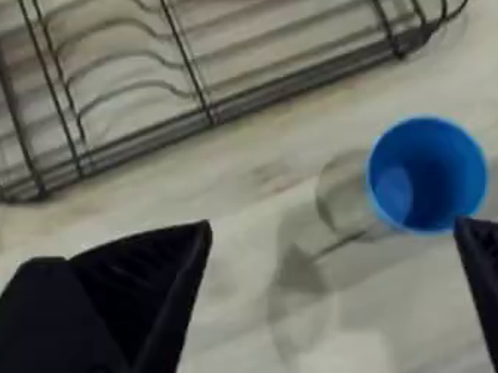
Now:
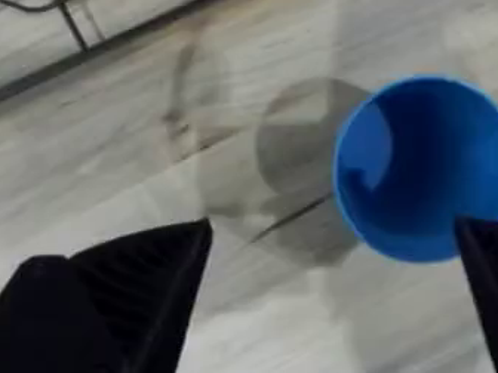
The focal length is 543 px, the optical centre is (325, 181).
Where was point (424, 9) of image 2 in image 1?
[434, 106]
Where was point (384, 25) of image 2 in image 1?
[407, 115]
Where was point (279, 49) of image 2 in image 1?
[334, 128]
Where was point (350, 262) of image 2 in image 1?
[381, 284]
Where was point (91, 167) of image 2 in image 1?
[200, 202]
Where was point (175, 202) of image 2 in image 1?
[255, 229]
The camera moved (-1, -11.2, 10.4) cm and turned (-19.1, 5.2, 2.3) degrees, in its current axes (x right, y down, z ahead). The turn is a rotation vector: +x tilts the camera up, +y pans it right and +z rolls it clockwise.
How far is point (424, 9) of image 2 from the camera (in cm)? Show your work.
Same point in image 1: (434, 106)
Lens distortion: small
With the camera's turn undone = (434, 106) rotated by (19.1, -5.2, -2.3) degrees = (385, -97)
Shift in y = -97 − 9 = -106 px
Pixels from centre = -97 − 181 = -278 px
Depth = (focal length × move down − pixels from centre × move ahead) ÷ shift = (543 × (-11.2) − (-278) × 10.4) ÷ (-106) = (-6081.6 − (-2891.2)) ÷ (-106) = -3190.4 ÷ (-106) = 30.1 cm
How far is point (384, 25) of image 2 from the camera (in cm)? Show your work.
Same point in image 1: (407, 115)
Lens distortion: small
With the camera's turn undone = (407, 115) rotated by (19.1, -5.2, -2.3) degrees = (356, -85)
Shift in y = -85 − 25 = -110 px
Pixels from centre = -85 − 181 = -266 px
Depth = (focal length × move down − pixels from centre × move ahead) ÷ shift = (543 × (-11.2) − (-266) × 10.4) ÷ (-110) = (-6081.6 − (-2766.4)) ÷ (-110) = -3315.2 ÷ (-110) = 30.1 cm
